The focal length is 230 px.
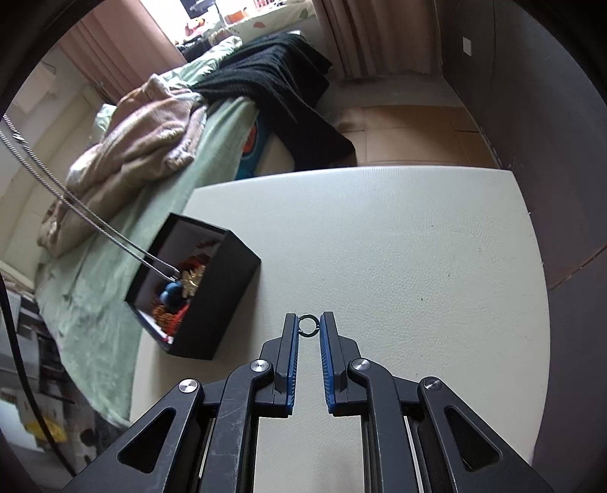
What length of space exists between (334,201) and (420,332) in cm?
15.1

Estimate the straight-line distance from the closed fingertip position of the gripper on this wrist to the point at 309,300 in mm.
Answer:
72

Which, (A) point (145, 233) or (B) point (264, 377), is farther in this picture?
(A) point (145, 233)

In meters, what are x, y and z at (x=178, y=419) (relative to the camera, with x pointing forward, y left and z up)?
(0.051, 0.039, -0.049)

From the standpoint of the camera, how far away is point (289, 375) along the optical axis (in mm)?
79

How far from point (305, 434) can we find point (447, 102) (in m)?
1.397

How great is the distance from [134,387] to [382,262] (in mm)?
339

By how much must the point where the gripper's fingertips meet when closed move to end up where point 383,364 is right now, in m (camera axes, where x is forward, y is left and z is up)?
(0.031, -0.057, -0.042)

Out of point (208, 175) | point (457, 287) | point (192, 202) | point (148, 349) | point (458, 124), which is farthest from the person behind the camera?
point (458, 124)

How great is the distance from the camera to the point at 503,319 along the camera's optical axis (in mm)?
135

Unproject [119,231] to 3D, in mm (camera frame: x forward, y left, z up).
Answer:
(381, 403, 64)

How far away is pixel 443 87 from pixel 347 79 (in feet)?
1.953

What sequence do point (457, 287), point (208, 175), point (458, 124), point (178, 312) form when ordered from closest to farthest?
point (457, 287) → point (178, 312) → point (208, 175) → point (458, 124)

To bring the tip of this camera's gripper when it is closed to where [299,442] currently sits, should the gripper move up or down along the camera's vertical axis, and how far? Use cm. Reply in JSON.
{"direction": "down", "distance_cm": 11.2}

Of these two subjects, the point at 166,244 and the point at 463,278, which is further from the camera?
the point at 166,244

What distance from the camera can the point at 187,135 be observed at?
1.352 feet

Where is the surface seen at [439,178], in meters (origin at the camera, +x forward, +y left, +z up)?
(0.206, -0.138, 0.087)

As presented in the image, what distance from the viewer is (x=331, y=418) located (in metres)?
0.152

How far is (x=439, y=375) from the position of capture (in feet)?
0.460

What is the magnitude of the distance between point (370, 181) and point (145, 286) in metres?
0.274

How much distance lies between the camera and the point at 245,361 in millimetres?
194

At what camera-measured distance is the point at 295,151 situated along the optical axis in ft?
2.350

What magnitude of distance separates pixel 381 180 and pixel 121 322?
0.411 meters

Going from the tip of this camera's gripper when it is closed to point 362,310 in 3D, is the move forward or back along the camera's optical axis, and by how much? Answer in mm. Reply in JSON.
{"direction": "forward", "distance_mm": 54}

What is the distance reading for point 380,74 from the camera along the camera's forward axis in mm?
1043

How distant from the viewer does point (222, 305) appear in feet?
0.668
